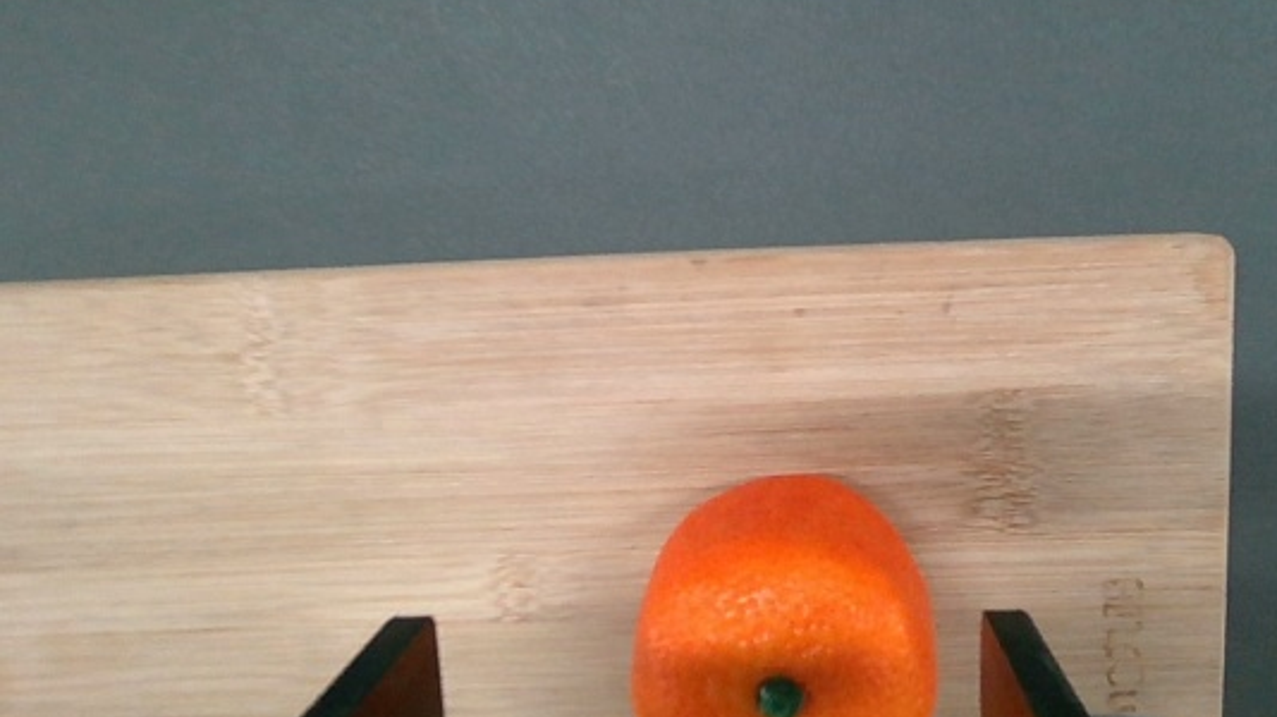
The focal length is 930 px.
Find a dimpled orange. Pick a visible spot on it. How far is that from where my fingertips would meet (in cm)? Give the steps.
Where the fingertips would meet: pixel (714, 673), depth: about 16.4 cm
Dimpled orange: pixel (785, 648), depth: about 18.0 cm
Ahead = object depth - fingertip depth = 18.0 - 16.4 = 1.6 cm
Right of the fingertips: about 1.3 cm
Down from the fingertips: about 0.1 cm
Distance = sqrt(ahead^2 + right^2 + down^2) = sqrt(1.6^2 + 1.3^2 + 0.1^2) = 2.1 cm
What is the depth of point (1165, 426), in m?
0.225
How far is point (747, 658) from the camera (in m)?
0.180
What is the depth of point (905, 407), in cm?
22.7
